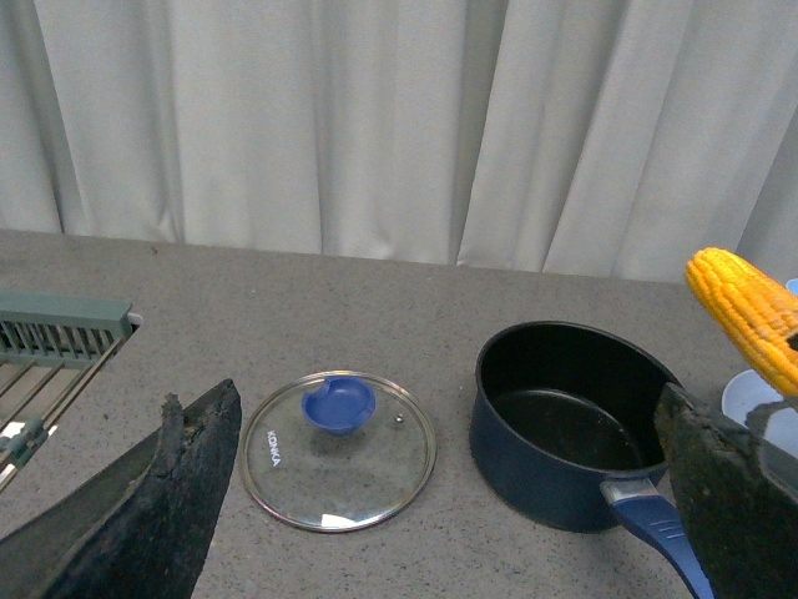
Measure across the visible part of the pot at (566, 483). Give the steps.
Physical size ≈ 16.1 cm
Edges: (569, 531), (652, 357)
Size in pixels = √((652 - 569)² + (531 - 357)²) = 193 px
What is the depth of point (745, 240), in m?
0.70
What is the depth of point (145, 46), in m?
0.60
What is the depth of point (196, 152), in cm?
66.1
